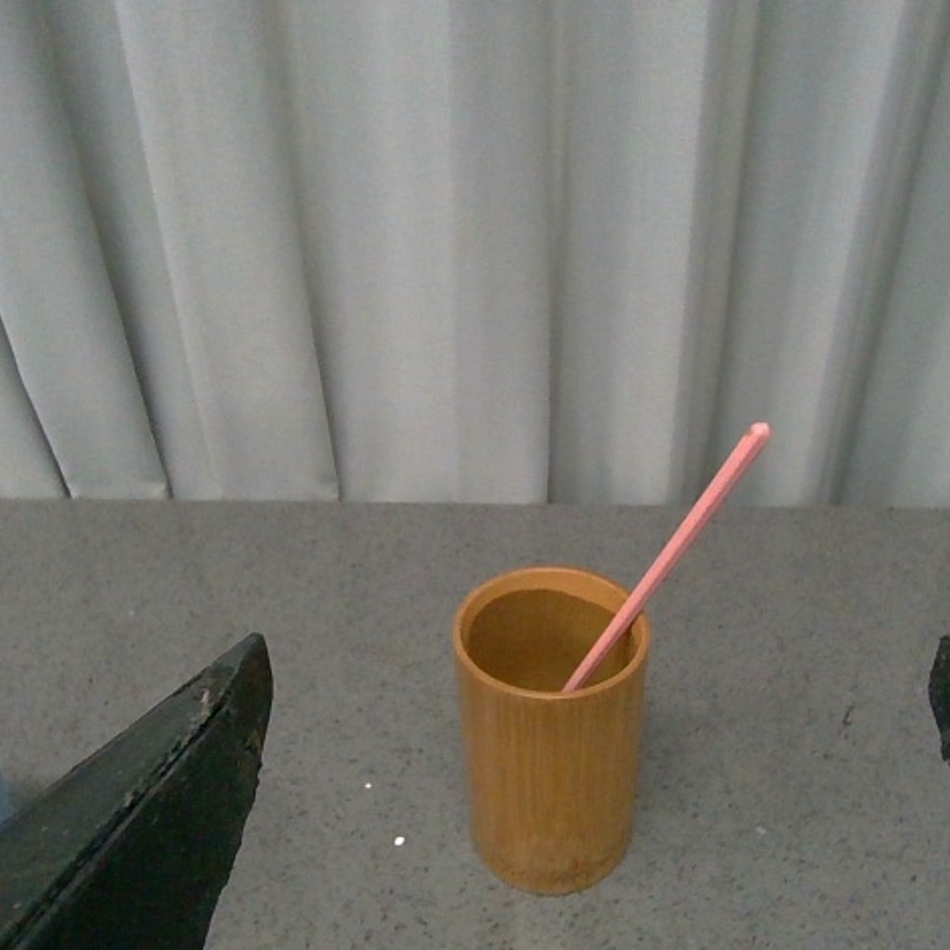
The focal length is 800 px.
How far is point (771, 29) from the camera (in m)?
0.53
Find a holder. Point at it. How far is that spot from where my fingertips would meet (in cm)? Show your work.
Where the fingertips would meet: at (583, 656), depth ≈ 10.0 cm
Holder: at (550, 731), depth ≈ 31.1 cm
Forward = object depth - fingertip depth = 31.1 - 10.0 = 21.1 cm
Right of the fingertips ≈ 0.4 cm
Down from the fingertips ≈ 7.7 cm
Total distance = √(forward² + right² + down²) = √(21.1² + 0.4² + 7.7²) = 22.5 cm
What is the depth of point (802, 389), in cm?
62.7
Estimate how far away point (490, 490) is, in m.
0.65
